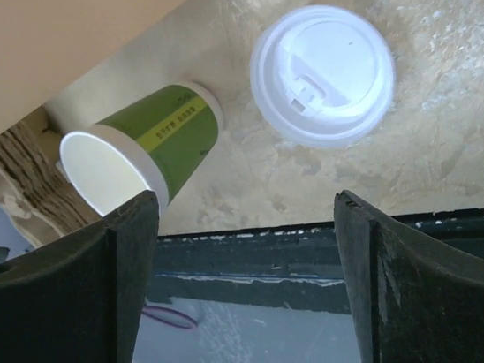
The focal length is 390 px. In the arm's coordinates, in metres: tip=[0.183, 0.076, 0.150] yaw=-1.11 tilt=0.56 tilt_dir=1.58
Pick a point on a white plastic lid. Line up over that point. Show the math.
White plastic lid: at (321, 63)
Going straight down, the gripper lands at: (354, 64)
Gap right in the picture: about -0.021 m
Gap up in the picture: about -0.003 m
Picture right, in the arm's axes = (cos(yaw), sin(yaw)) = (cos(-1.11), sin(-1.11)) = (0.445, -0.896)
Picture up, in the arm's axes = (-sin(yaw), cos(yaw)) = (0.896, 0.445)
Move = gap right * picture right + gap up * picture up = -0.021 * (0.445, -0.896) + (-0.003) * (0.896, 0.445) = (-0.012, 0.017) m
New position = tip + move = (0.183, 0.076) + (-0.012, 0.017) = (0.171, 0.093) m
Distance to move = sqrt((-0.012)^2 + 0.017^2) = 0.021 m
Lined up before moving (within 0.02 m)? 0.021 >= 0.02, so no
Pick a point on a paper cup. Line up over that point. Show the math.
Paper cup: at (139, 151)
Going straight down, the gripper lands at: (354, 64)
Gap right in the picture: about -0.104 m
Gap up in the picture: about -0.045 m
Picture right, in the arm's axes = (cos(yaw), sin(yaw)) = (cos(-1.11), sin(-1.11)) = (0.445, -0.896)
Picture up, in the arm's axes = (-sin(yaw), cos(yaw)) = (0.896, 0.445)
Move = gap right * picture right + gap up * picture up = -0.104 * (0.445, -0.896) + (-0.045) * (0.896, 0.445) = (-0.087, 0.073) m
New position = tip + move = (0.183, 0.076) + (-0.087, 0.073) = (0.096, 0.149) m
Distance to move = sqrt((-0.087)^2 + 0.073^2) = 0.114 m
Lined up before moving (within 0.02 m)? 0.114 >= 0.02, so no
